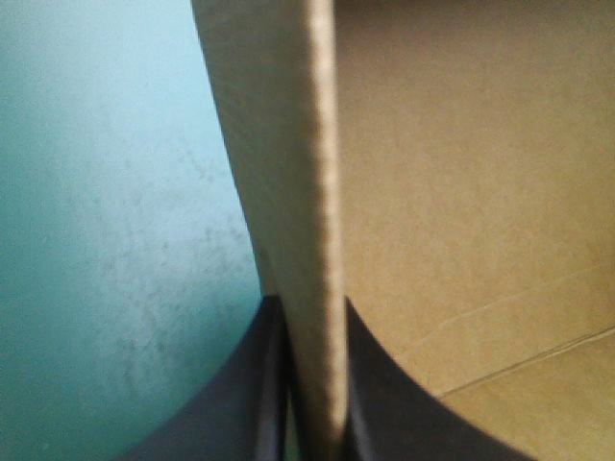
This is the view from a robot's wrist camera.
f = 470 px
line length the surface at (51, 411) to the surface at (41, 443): 1.7 centimetres
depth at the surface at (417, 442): 6.1 centimetres
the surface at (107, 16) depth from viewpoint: 40.8 centimetres
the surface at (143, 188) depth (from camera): 35.7 centimetres
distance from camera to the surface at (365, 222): 19.0 centimetres
